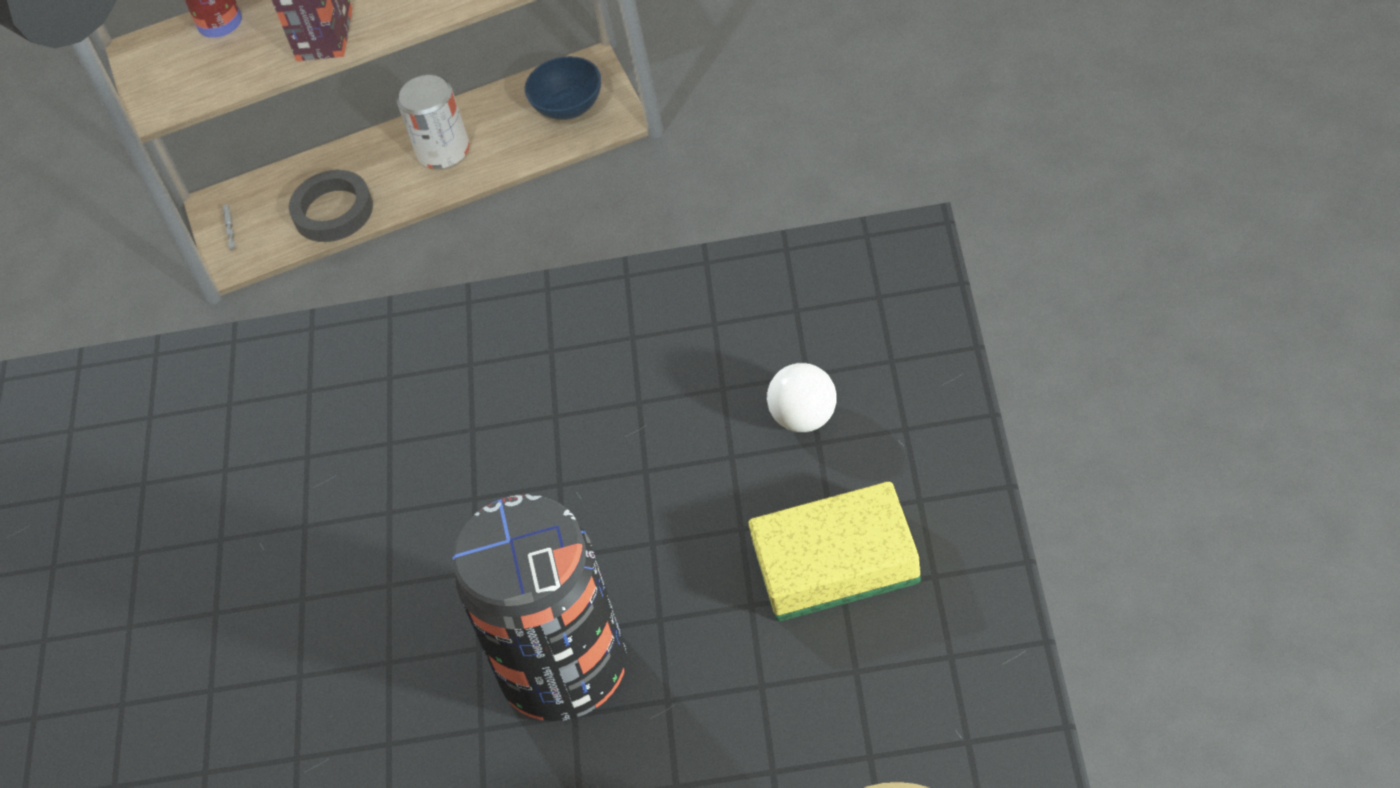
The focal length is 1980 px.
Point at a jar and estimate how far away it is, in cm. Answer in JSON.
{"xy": [539, 607], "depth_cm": 102.4}
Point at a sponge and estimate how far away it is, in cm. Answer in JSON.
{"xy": [835, 551], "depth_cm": 112.5}
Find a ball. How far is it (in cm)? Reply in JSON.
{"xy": [801, 397], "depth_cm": 118.3}
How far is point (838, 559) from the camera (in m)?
1.121
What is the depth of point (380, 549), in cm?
120.6
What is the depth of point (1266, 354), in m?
2.305
